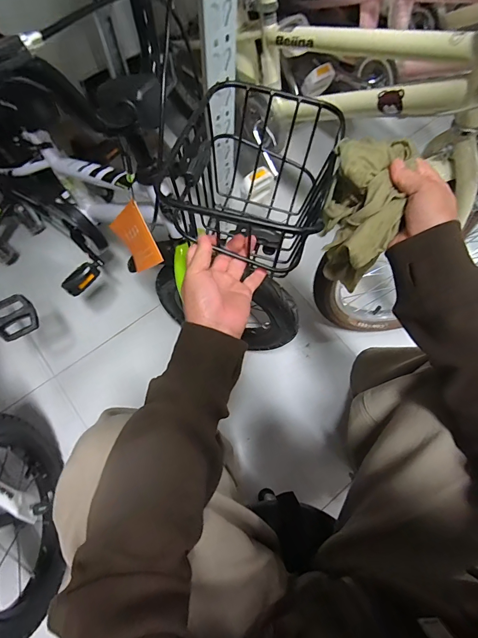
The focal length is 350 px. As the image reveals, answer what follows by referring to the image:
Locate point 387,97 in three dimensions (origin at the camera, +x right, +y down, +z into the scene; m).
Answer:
(0.218, -0.324, 0.516)

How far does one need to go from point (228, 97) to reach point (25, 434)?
703mm

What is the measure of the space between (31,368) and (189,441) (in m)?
0.690

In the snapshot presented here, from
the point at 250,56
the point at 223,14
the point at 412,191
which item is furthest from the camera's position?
the point at 250,56

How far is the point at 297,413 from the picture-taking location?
80.2 cm

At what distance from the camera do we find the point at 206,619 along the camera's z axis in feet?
1.134

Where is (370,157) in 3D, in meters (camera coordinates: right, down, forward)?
(0.138, -0.170, 0.370)

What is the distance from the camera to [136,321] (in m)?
0.893

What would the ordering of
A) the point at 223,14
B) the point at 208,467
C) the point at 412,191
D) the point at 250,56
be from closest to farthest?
the point at 208,467 < the point at 412,191 < the point at 223,14 < the point at 250,56

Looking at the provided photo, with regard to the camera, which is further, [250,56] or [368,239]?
[250,56]

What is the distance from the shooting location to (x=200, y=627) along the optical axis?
0.339m

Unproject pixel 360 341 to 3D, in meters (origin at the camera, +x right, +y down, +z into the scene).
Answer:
(0.292, 0.055, 0.844)

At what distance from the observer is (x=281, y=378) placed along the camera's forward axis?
0.814 metres

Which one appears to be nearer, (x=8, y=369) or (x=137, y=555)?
(x=137, y=555)

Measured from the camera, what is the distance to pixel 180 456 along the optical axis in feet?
0.957

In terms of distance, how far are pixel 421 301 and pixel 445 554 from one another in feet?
0.865

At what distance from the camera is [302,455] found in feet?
2.561

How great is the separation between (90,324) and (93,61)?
71.6 cm

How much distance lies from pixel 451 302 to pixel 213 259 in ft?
0.815

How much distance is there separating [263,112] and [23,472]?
83.7 cm

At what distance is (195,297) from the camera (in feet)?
1.129

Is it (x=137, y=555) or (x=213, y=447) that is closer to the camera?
(x=137, y=555)

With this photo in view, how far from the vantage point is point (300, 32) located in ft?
1.864
